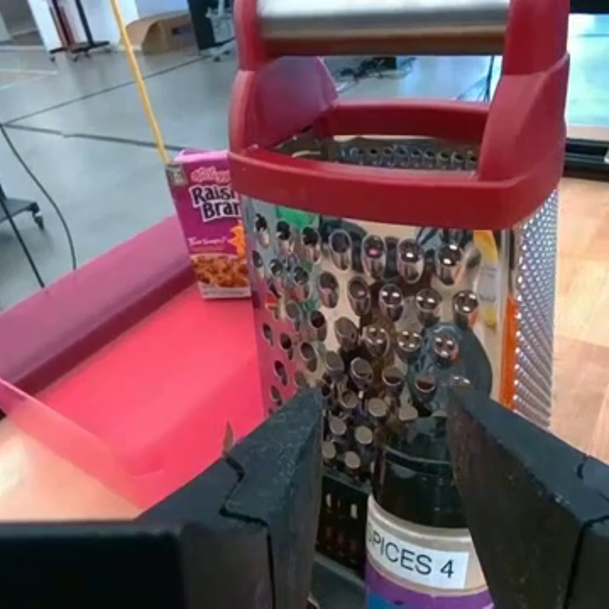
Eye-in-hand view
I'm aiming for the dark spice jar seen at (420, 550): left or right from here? right
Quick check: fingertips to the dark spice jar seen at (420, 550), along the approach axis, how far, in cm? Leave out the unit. 3.8
